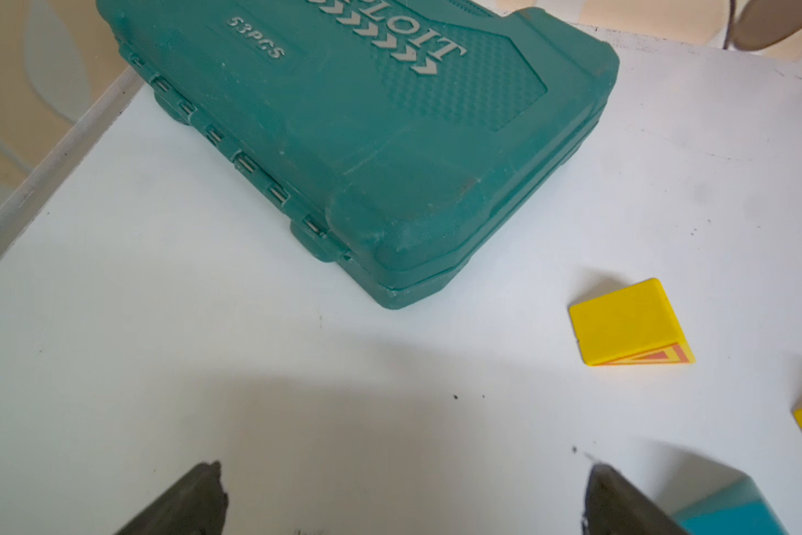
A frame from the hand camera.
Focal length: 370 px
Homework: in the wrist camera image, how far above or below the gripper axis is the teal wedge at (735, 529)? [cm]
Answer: down by 3.7 centimeters
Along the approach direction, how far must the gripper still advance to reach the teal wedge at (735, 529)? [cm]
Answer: about 1.1 centimeters
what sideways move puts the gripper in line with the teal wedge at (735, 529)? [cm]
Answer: right by 10.9 centimeters
